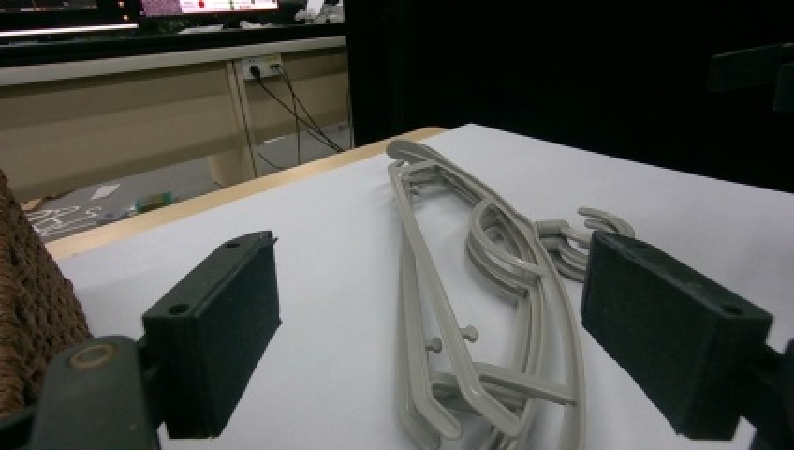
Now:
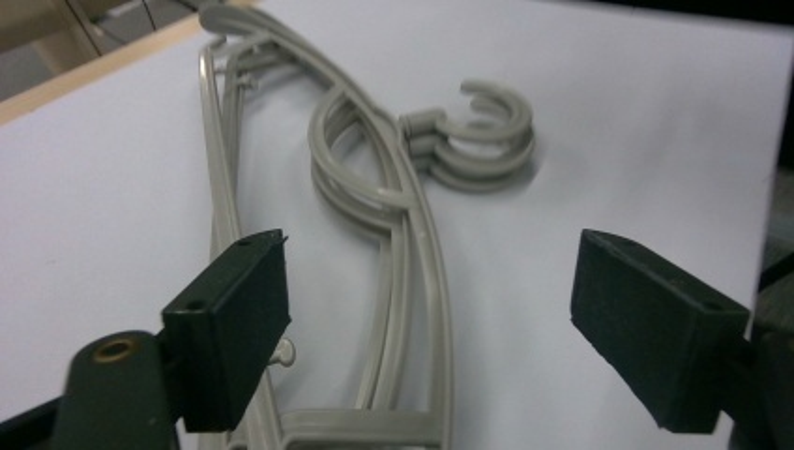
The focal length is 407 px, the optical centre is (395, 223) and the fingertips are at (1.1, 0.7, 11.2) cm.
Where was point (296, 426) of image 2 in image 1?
[483, 369]
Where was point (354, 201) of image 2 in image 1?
[501, 269]
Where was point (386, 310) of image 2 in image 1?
[527, 340]
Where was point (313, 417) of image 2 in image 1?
[492, 368]
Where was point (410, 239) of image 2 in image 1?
[544, 296]
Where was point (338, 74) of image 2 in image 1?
[488, 191]
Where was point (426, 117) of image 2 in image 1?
[554, 224]
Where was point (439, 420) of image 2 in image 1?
[573, 389]
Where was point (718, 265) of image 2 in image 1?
out of view
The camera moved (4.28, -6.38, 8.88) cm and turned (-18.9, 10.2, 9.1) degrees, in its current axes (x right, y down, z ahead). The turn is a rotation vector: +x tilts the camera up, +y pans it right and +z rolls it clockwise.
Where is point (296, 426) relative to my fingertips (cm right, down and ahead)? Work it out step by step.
Match in image 1: (483, 369)
Lens distortion: small
With the camera's turn undone = (483, 369) rotated by (18.9, -10.2, -9.1) degrees = (416, 219)
Shift in y = 219 - 426 = -207 px
Pixels from centre = 219 - 223 = -4 px
Depth = (focal length * move down - pixels from centre * move ahead) / shift = (407 * (-6.38) - (-4) * 8.88) / (-207) = (-2596.66 - (-35.52)) / (-207) = -2561.14 / (-207) = 12.4 cm
Right of the camera = (x - centre x) * depth / focal length = (296 - 395) * 12.4 / 407 = -3.0 cm
Down from the camera = (y - centre y) * depth / focal length = (426 - 223) * 12.4 / 407 = 6.2 cm
From the fingertips = (right, down, depth) - fingertips = (-3.0, 6.2, 12.4) - (1.1, 0.7, 11.2) = (-4.1, 5.5, 1.2) cm
Between the fingers? no
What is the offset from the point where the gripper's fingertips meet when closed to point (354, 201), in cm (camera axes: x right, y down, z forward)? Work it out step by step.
Match in image 1: (501, 269)
Lens distortion: small
With the camera's turn undone = (501, 269) rotated by (18.9, -10.2, -9.1) degrees = (423, 122)
Shift in y = 122 - 201 = -79 px
Pixels from centre = 122 - 223 = -101 px
Depth = (focal length * move down - pixels from centre * move ahead) / shift = (407 * (-6.38) - (-101) * 8.88) / (-79) = (-2596.66 - (-896.88)) / (-79) = -1699.78 / (-79) = 21.5 cm
Right of the camera = (x - centre x) * depth / focal length = (354 - 395) * 21.5 / 407 = -2.2 cm
Down from the camera = (y - centre y) * depth / focal length = (201 - 223) * 21.5 / 407 = -1.2 cm
From the fingertips = (right, down, depth) - fingertips = (-2.2, -1.2, 21.5) - (1.1, 0.7, 11.2) = (-3.3, -1.9, 10.3) cm
Between the fingers? no
